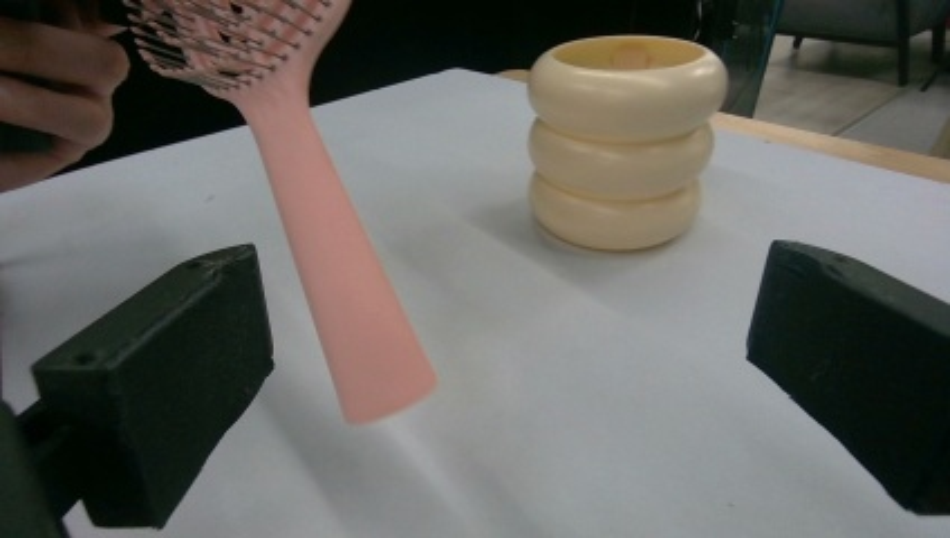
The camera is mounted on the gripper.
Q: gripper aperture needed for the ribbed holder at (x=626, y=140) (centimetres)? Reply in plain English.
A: Edge to edge, the ribbed holder at (x=626, y=140) spans 9.7cm.
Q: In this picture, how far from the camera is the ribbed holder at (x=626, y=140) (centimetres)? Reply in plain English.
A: The ribbed holder at (x=626, y=140) lies at roughly 23.9cm from the camera.
